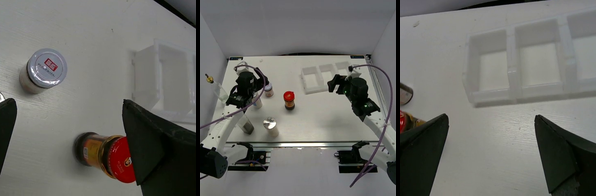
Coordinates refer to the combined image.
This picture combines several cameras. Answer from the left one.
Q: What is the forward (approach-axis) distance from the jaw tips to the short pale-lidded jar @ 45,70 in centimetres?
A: 11.4 centimeters
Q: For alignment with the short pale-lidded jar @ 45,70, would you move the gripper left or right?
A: left
